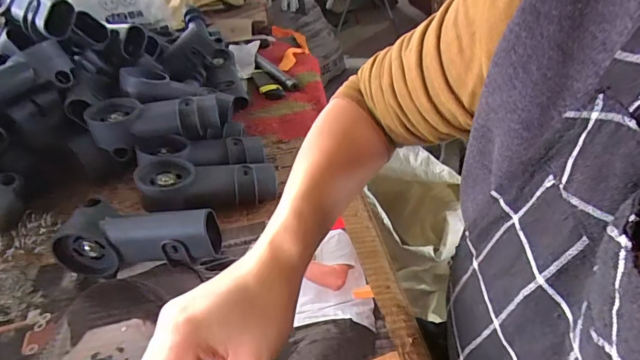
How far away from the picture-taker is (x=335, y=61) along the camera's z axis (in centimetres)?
276.3

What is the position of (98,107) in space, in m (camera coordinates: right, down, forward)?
(-0.292, -0.096, 0.527)

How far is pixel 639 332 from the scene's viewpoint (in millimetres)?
114

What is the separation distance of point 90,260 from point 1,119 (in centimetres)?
24.4

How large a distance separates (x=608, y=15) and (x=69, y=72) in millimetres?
595

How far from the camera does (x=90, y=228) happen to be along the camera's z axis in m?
0.391

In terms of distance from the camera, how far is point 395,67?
31.2 cm

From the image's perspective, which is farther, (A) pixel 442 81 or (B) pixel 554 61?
(A) pixel 442 81

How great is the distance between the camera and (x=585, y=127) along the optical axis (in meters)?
0.182

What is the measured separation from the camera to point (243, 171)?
49.5 cm

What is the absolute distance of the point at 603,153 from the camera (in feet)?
0.560

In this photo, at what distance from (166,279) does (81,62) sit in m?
0.380

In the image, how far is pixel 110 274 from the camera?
1.375ft

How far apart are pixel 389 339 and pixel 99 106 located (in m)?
0.460

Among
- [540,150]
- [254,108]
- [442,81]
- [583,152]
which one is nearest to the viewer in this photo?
[583,152]

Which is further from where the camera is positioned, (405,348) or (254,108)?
(254,108)

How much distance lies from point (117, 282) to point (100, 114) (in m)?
0.228

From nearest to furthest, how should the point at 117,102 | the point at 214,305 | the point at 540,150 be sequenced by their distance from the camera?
the point at 540,150
the point at 214,305
the point at 117,102

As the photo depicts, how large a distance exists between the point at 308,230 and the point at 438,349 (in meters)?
0.283

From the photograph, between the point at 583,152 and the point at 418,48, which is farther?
the point at 418,48

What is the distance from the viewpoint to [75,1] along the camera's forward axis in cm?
87.1

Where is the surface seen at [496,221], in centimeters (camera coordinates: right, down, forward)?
(9.9, 2.3, 22.6)

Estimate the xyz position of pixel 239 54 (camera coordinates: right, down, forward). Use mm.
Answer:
(-175, -271, 864)
